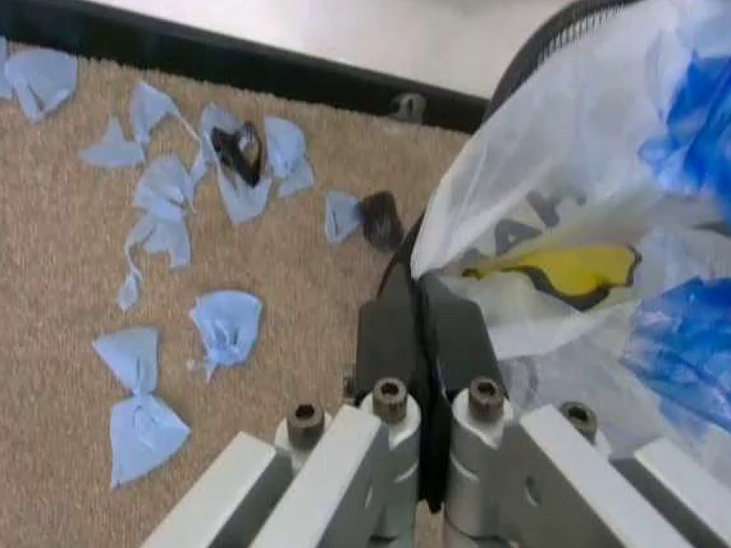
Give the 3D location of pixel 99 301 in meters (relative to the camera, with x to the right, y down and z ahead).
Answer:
(-0.234, 0.018, 0.368)

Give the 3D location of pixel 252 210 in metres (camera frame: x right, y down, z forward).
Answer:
(-0.118, -0.050, 0.443)

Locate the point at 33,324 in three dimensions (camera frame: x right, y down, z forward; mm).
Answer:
(-274, 32, 347)

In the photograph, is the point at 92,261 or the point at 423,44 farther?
the point at 423,44

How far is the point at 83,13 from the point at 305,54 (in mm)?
211

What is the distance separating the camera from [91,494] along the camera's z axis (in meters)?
0.327

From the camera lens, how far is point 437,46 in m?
0.487

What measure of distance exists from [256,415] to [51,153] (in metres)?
0.263

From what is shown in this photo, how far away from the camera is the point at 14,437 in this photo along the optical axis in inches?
12.65

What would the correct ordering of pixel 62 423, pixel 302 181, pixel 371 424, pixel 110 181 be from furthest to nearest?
pixel 302 181
pixel 110 181
pixel 62 423
pixel 371 424

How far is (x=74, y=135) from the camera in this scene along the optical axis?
401 millimetres

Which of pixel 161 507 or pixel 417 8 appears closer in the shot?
pixel 161 507

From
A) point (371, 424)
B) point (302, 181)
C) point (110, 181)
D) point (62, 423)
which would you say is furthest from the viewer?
point (302, 181)

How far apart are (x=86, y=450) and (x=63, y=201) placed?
6.68 inches

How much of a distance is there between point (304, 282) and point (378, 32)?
0.728 feet

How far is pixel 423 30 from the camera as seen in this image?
1.533 feet

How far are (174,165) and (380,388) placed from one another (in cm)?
40.3

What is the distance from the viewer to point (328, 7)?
431 mm

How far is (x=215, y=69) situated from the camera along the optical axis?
17.97 inches

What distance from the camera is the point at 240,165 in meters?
0.449

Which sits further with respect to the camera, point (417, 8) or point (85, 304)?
point (417, 8)

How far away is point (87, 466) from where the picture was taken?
332mm

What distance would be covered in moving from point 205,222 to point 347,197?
0.157 m
